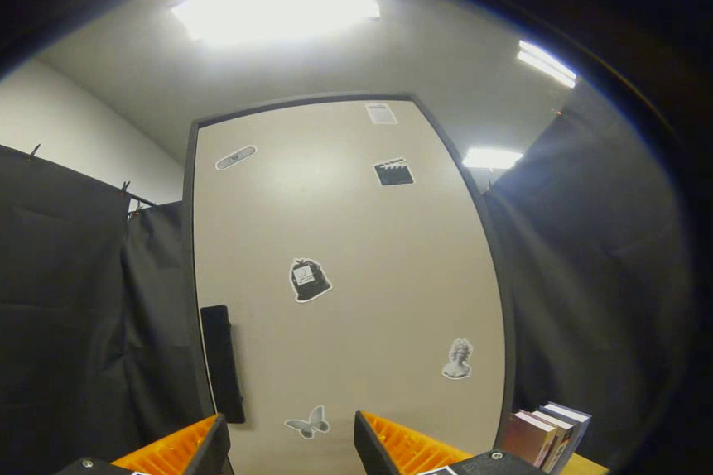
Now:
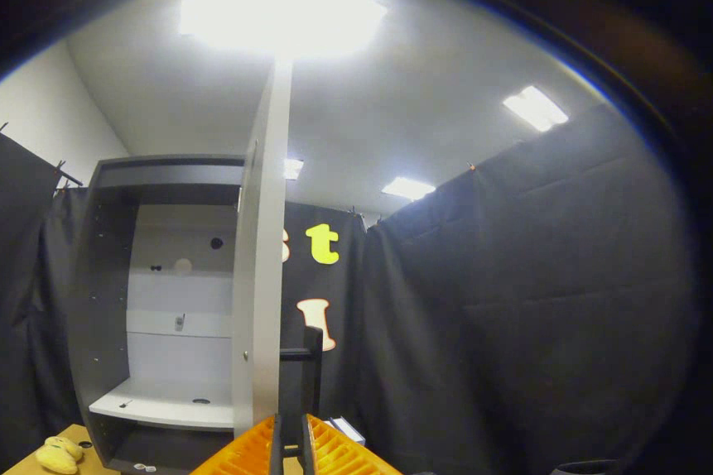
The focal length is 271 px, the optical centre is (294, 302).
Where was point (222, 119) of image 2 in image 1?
hidden
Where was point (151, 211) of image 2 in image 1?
hidden
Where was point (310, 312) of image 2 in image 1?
hidden
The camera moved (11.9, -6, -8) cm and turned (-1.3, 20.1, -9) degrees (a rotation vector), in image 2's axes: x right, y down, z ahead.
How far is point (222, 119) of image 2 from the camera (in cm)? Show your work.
Same point in image 1: hidden, so can't triangulate
Estimated depth ≈ 193.7 cm
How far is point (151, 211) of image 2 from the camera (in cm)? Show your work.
Same point in image 1: hidden, so can't triangulate
Estimated depth ≈ 73.3 cm
